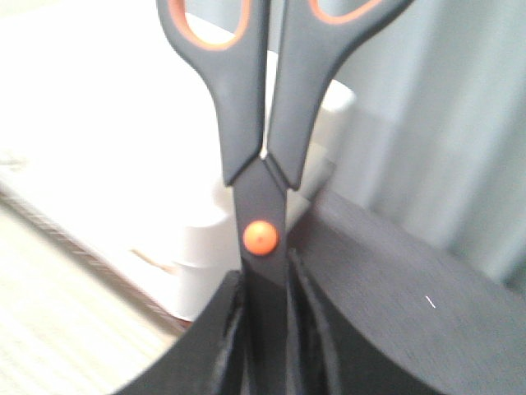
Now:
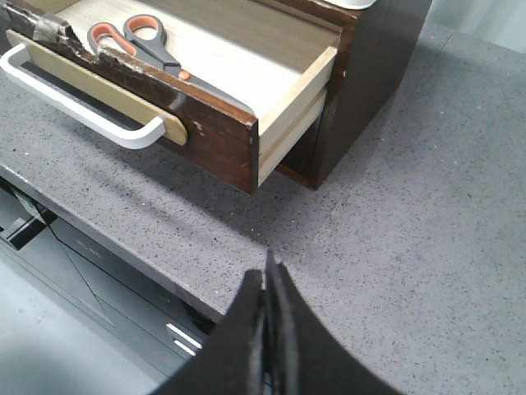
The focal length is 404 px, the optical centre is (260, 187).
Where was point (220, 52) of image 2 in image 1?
[81, 291]
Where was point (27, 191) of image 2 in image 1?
out of view
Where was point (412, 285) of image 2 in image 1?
out of view
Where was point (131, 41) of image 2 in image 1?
out of view
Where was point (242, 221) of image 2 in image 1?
out of view
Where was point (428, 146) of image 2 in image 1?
hidden
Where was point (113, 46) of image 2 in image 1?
out of view
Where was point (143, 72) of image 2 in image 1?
out of view
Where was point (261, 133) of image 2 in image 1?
out of view
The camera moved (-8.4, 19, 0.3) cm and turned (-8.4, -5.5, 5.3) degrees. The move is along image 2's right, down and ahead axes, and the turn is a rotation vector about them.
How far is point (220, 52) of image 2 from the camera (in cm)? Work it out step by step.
In image 1: (81, 291)
Lens distortion: small
Without the rotation = (81, 291) rotated by (8.4, 5.5, -5.3) degrees = (137, 240)
Disparity in y = 240 - 52 = 188 px
Pixels from centre = 240 - 187 = 53 px
Depth = (focal length * move down - pixels from centre * move ahead) / disparity = (404 * 19 - 53 * 0.3) / 188 = (7676 - 15.9) / 188 = 7660.1 / 188 = 40.7 cm
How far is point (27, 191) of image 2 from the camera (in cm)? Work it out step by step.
In image 1: out of view, so can't triangulate
Depth by eye ≈ 47.4 cm
